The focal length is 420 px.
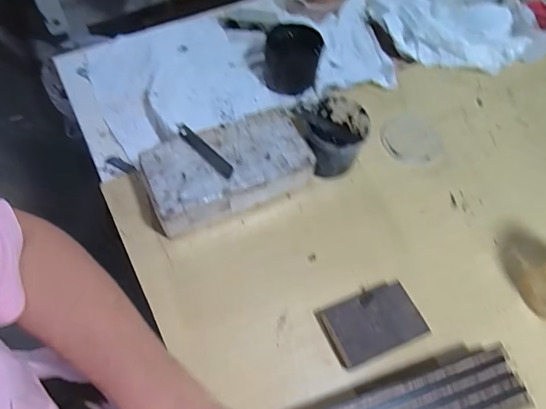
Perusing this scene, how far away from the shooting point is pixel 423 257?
54.3 cm

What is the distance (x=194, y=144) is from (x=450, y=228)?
1.152 ft

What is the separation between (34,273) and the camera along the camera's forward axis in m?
0.301

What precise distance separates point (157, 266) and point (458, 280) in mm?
375

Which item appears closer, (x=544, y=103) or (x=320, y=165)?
(x=320, y=165)

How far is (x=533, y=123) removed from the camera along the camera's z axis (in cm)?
67.7

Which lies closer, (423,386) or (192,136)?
(423,386)

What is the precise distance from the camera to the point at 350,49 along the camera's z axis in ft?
2.620

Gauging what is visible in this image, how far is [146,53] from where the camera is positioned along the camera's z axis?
2.291ft

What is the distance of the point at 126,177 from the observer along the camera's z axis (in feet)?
1.879

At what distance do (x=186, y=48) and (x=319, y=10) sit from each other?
9.28 inches

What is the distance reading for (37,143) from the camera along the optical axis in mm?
1820

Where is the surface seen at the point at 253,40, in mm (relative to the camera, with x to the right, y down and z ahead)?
(-37, -276, 734)

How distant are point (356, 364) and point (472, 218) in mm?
264

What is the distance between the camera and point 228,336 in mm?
469

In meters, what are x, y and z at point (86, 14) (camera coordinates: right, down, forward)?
(-0.653, -0.654, 1.460)

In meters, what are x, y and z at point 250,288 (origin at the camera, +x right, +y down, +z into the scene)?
(-0.029, 0.104, 0.504)

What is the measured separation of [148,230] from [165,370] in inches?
11.12

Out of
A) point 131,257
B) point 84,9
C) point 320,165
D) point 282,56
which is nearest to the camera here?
point 131,257

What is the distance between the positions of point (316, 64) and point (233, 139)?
0.220 m

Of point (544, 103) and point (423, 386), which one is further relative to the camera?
point (544, 103)

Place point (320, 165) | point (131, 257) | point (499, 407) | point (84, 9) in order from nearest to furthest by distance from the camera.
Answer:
point (499, 407) < point (131, 257) < point (320, 165) < point (84, 9)

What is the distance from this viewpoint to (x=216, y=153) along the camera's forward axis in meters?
0.513
